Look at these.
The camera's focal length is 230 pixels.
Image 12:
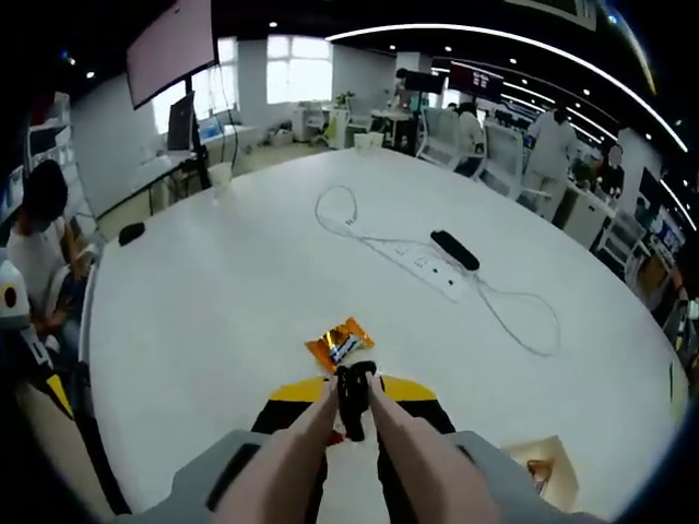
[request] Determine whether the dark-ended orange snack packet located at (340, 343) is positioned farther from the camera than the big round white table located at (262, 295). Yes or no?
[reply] No.
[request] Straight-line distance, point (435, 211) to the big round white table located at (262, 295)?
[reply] I'd say 43.1 cm.
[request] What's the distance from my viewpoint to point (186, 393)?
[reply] Looks like 19.5 cm.
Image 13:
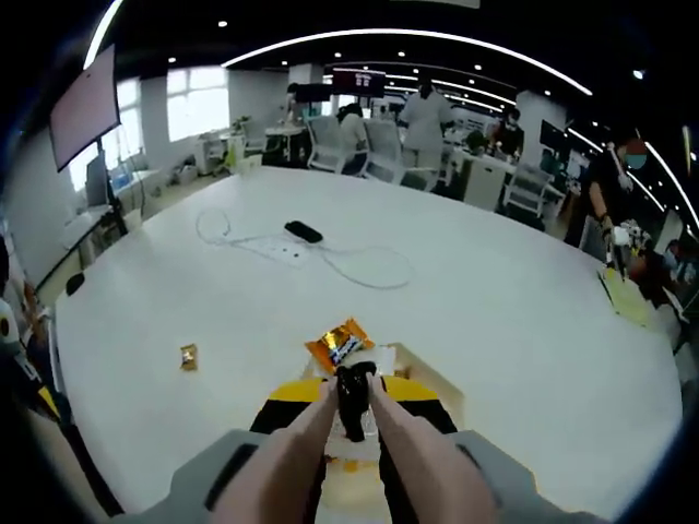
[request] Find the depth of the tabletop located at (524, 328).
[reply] Roughly 34.3 cm from the viewpoint.
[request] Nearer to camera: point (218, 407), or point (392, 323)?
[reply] Point (218, 407), it seems.
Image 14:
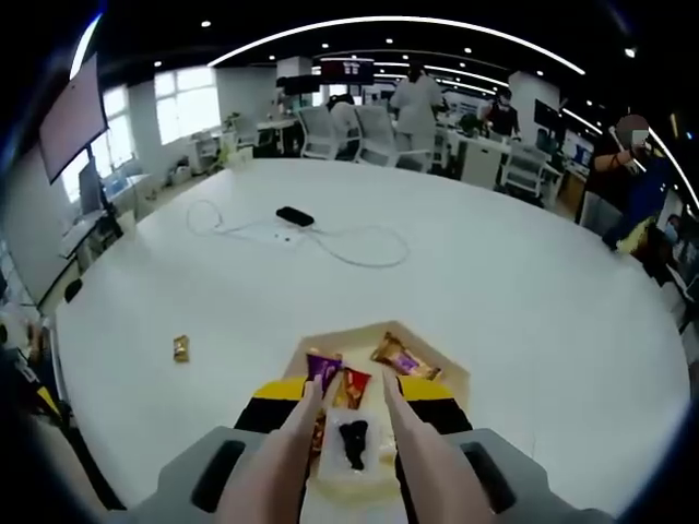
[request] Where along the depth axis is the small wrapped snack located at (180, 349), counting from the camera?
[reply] Around 25.4 cm.
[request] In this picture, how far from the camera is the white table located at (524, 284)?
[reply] The camera is 36.3 cm from the white table located at (524, 284).
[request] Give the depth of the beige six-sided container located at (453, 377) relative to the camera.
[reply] Roughly 22.2 cm.
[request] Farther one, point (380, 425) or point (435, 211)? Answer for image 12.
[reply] Point (435, 211), by depth.
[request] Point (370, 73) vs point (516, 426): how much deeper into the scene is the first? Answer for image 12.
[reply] It's 390.7 cm farther away.
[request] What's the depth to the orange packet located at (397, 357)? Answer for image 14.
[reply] Roughly 24.8 cm from the viewpoint.
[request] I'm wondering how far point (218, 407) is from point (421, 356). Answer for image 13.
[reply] Around 28.7 cm.
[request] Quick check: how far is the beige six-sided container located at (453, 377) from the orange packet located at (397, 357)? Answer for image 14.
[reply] It comes to 7.1 cm.
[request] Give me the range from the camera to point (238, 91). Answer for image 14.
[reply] 369.0 cm from the camera.
